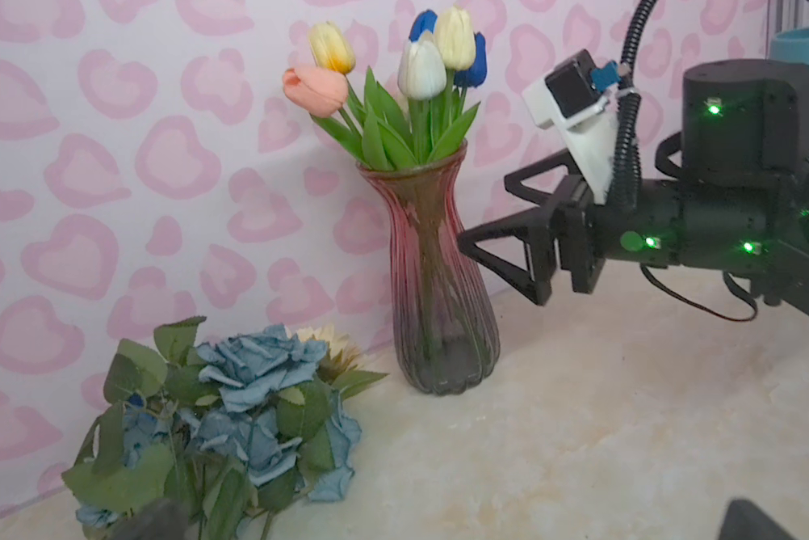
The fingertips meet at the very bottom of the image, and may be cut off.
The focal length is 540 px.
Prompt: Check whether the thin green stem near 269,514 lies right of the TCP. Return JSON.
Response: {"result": false}

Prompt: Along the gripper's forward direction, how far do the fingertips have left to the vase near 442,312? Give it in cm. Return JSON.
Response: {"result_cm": 35.4}

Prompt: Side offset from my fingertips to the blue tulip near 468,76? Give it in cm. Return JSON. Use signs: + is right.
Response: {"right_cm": 2.6}

